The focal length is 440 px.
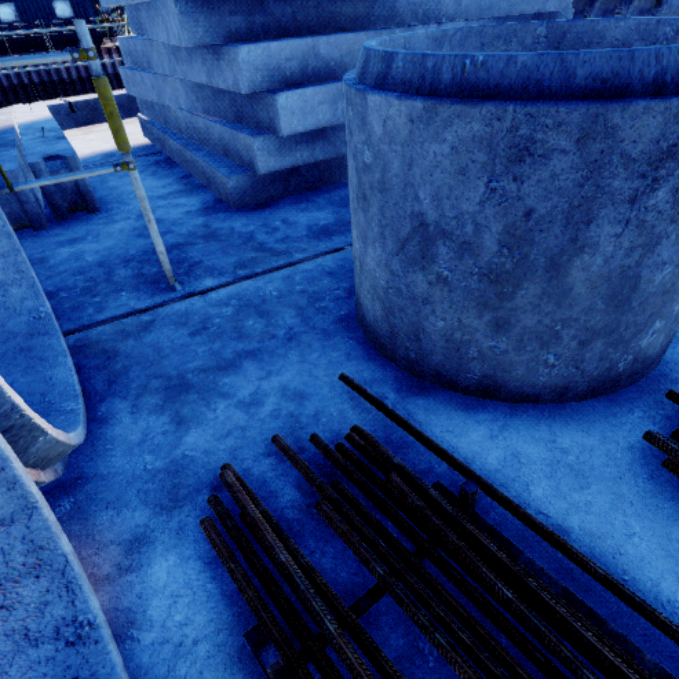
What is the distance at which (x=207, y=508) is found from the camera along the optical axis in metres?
1.61

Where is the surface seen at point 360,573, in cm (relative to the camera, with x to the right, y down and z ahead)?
(7, 76, 136)

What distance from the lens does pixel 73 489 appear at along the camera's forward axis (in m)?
1.73

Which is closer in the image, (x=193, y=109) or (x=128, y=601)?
(x=128, y=601)

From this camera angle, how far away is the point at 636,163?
134 centimetres

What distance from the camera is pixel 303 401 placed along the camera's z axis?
2.05m

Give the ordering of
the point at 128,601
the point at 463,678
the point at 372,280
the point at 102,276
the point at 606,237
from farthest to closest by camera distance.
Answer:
the point at 102,276 > the point at 372,280 > the point at 606,237 > the point at 128,601 > the point at 463,678

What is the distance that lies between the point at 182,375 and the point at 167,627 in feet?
4.08

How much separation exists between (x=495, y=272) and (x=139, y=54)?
19.5ft

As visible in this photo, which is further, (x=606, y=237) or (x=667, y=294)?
(x=667, y=294)

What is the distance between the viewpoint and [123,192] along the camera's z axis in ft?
16.0

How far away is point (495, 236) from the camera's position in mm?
1557

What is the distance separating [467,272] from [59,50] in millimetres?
35661

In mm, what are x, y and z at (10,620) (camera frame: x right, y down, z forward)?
(-749, 643, 971)

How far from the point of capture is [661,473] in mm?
1582

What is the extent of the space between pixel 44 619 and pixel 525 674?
1.17 meters

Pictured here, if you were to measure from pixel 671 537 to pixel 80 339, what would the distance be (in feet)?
9.71

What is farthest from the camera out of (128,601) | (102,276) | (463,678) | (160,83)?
(160,83)

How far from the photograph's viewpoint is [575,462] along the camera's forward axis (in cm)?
165

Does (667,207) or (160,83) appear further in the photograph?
(160,83)

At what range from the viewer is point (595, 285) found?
1578 millimetres

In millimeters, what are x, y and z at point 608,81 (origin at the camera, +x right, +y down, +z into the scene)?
(757, -716, 1290)

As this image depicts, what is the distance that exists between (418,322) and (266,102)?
275 cm
